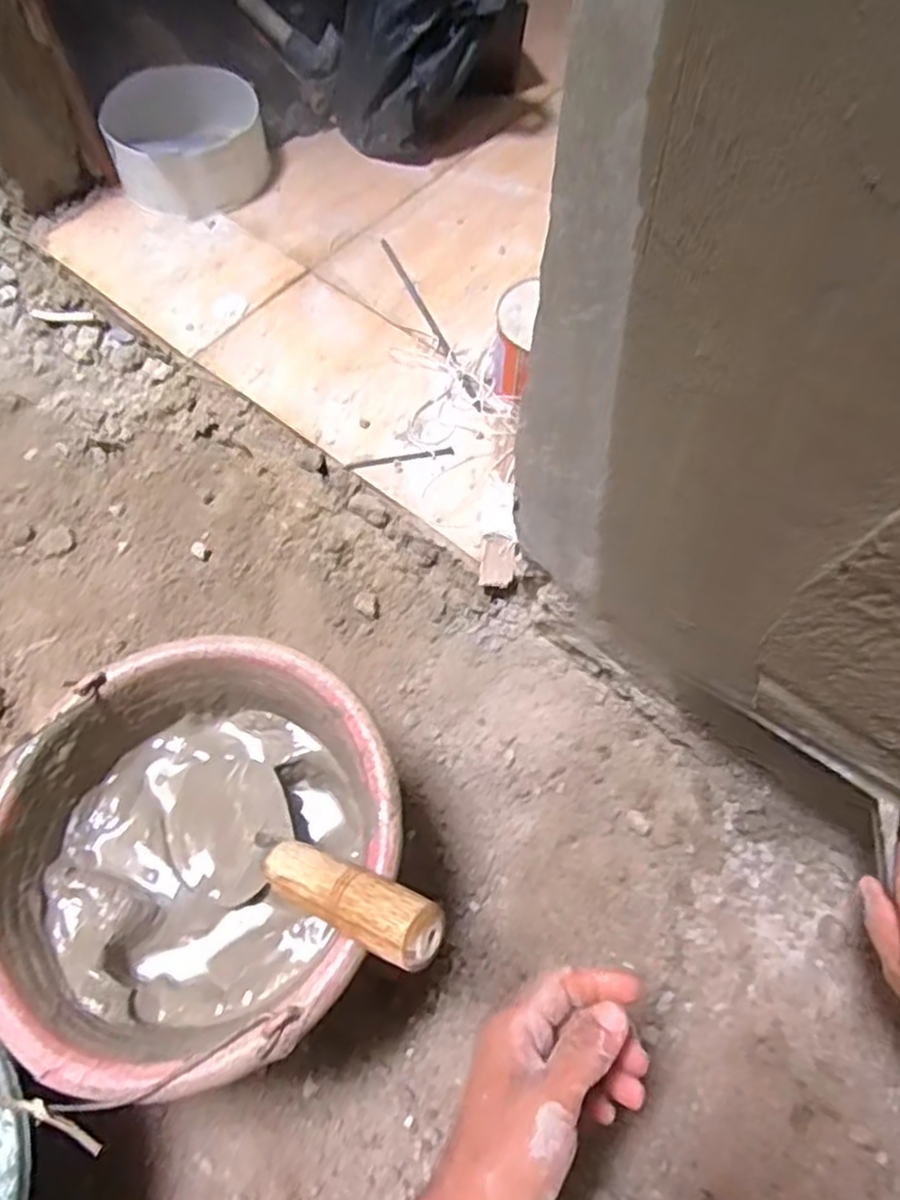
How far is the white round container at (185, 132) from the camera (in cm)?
86.8
